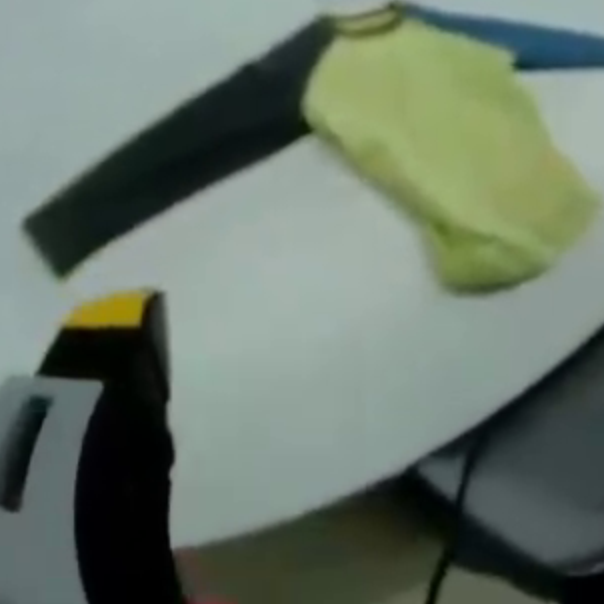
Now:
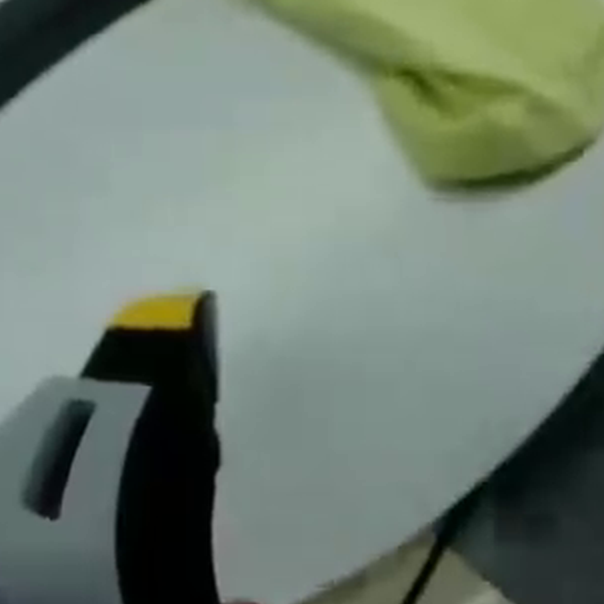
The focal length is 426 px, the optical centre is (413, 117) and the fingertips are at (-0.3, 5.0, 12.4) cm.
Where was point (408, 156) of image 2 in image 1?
[430, 273]
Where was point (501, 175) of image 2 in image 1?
[482, 286]
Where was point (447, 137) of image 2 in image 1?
[452, 263]
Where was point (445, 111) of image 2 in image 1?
[453, 248]
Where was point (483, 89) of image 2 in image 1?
[475, 238]
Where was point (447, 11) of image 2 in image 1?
[465, 183]
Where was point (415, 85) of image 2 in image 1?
[439, 231]
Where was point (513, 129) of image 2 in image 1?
[490, 262]
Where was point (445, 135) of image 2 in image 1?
[451, 262]
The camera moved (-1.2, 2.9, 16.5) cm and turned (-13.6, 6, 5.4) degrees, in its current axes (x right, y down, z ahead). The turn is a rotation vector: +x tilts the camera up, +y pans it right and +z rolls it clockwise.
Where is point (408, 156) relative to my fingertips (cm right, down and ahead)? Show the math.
Match in image 1: (430, 273)
Lens distortion: too large to triangulate
Depth by eye: about 19.8 cm
Right of the camera = (x - centre x) * depth / focal length = (408 - 413) * 19.8 / 426 = -0.2 cm
Down from the camera = (y - centre y) * depth / focal length = (156 - 117) * 19.8 / 426 = 1.8 cm
From the fingertips = (right, down, depth) - fingertips = (-0.2, 1.8, 19.8) - (-0.3, 5.0, 12.4) = (0.1, -3.2, 7.4) cm
Would closing now pinch that exact spot? no
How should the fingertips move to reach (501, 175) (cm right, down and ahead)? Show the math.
Match in image 1: (482, 286)
Lens distortion: too large to triangulate
Depth by eye: about 20.4 cm
Right of the camera = (x - centre x) * depth / focal length = (501 - 413) * 20.4 / 426 = 4.2 cm
Down from the camera = (y - centre y) * depth / focal length = (175 - 117) * 20.4 / 426 = 2.8 cm
From the fingertips = (right, down, depth) - fingertips = (4.2, 2.8, 20.4) - (-0.3, 5.0, 12.4) = (4.5, -2.2, 8.0) cm
Would closing now pinch that exact spot? no
